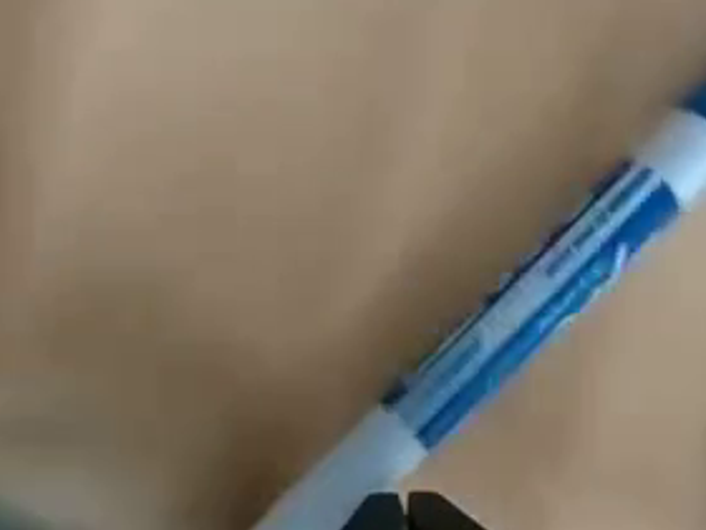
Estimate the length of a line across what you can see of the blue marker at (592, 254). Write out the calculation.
Physical size ≈ 1.1 cm
Edge pixels: (563, 224), (616, 279)
Apparent size = √((616 − 563)² + (279 − 224)²) = 76 px
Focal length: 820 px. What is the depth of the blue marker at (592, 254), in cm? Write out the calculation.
Depth = focal length × physical size ÷ apparent size = 820 × 1.1 ÷ 76 = 11.9 cm
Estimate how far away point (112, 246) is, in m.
0.100
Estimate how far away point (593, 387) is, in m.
0.122
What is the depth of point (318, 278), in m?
0.108
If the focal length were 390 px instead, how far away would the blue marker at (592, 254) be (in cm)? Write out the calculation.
Depth = focal length × physical size ÷ apparent size = 390 × 1.1 ÷ 76 = 5.6 cm
